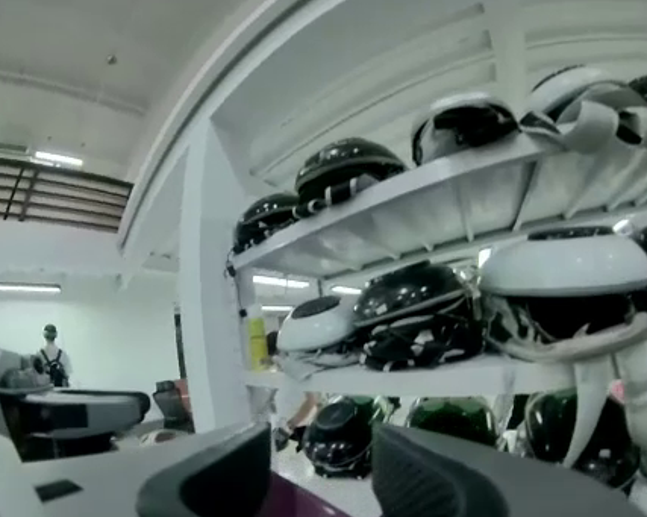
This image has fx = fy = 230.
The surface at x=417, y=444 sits 5.9 cm from the camera.
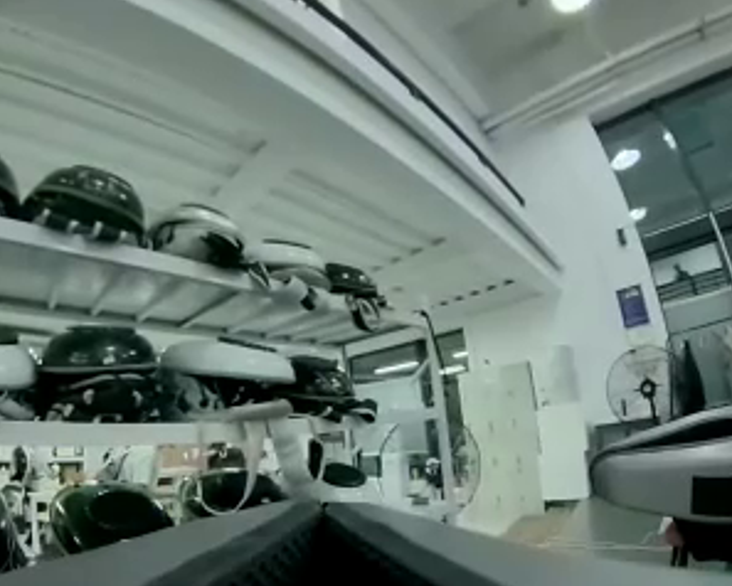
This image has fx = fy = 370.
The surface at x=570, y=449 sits 375.8 cm from the camera.
